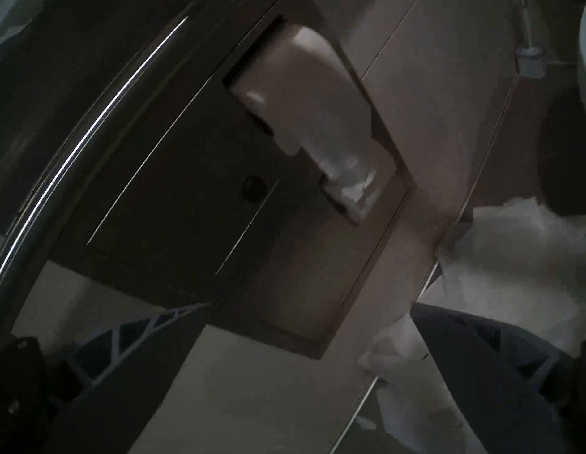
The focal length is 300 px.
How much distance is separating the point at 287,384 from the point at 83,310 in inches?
15.96

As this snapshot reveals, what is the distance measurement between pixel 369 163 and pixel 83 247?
1.243ft

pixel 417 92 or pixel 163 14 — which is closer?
pixel 163 14

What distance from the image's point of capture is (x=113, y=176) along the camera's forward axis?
0.966 feet

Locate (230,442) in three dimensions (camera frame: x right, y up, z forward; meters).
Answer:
(-0.118, -0.395, 0.513)

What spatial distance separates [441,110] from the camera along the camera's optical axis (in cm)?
68.3

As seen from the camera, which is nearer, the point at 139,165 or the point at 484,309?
the point at 139,165

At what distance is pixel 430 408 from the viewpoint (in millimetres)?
631

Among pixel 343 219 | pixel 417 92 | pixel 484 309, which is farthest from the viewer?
pixel 484 309

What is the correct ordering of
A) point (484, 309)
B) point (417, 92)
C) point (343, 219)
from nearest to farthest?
point (343, 219) → point (417, 92) → point (484, 309)

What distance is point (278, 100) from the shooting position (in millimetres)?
337

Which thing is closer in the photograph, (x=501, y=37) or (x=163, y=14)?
(x=163, y=14)

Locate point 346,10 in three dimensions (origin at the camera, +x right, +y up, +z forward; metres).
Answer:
(0.080, 0.334, 0.426)

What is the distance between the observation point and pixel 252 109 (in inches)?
14.02

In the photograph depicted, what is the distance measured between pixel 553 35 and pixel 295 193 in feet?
3.833

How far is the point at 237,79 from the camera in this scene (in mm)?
341

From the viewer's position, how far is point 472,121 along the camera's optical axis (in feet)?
2.657

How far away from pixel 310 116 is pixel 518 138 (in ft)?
3.048

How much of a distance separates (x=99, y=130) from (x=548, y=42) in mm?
1384

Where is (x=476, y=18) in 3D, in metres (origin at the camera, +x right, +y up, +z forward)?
(0.499, 0.574, 0.700)

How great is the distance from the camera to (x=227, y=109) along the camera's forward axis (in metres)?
0.351

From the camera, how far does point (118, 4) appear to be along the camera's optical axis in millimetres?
252

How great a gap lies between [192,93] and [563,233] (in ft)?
2.775
